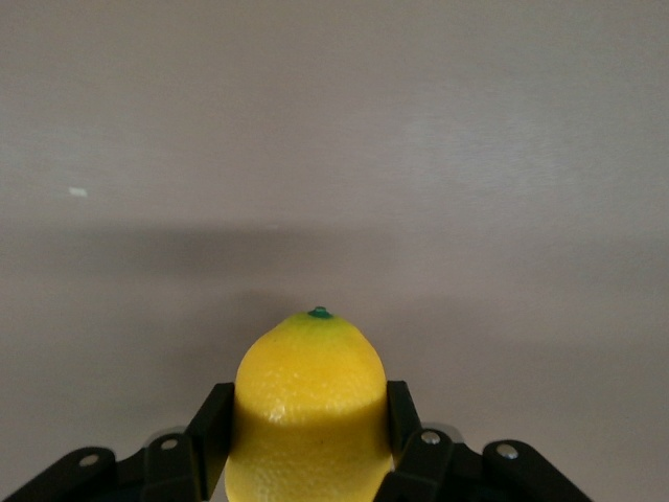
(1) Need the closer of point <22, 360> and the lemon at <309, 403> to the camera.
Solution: the lemon at <309, 403>
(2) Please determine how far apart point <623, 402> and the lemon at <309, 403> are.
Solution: 22.5 centimetres
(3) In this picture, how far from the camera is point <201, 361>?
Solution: 25.5 centimetres
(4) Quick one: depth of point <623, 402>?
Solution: 25.2 centimetres
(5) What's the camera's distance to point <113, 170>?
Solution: 24.2 centimetres
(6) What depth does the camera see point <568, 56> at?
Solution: 22.7 centimetres
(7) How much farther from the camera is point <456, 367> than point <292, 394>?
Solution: 11.1 centimetres
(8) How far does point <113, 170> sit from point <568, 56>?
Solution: 27.3 centimetres
